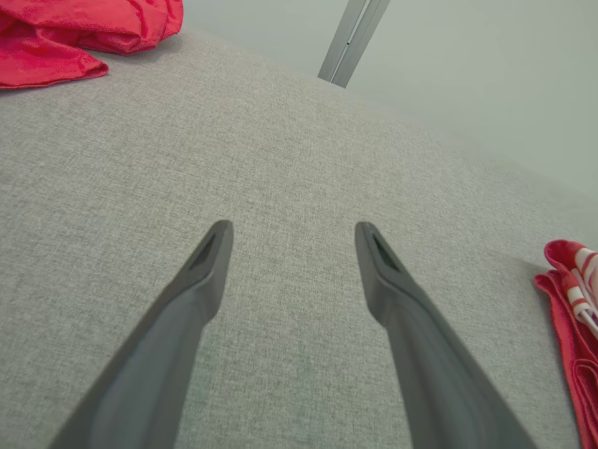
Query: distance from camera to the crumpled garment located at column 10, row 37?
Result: about 20.5 centimeters
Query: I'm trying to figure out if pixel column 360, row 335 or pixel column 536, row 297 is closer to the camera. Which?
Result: pixel column 360, row 335
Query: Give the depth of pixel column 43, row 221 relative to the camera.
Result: about 14.4 centimeters
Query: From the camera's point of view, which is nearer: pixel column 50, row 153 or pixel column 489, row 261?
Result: pixel column 50, row 153
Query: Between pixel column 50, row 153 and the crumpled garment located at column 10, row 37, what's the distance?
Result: about 12.9 centimeters
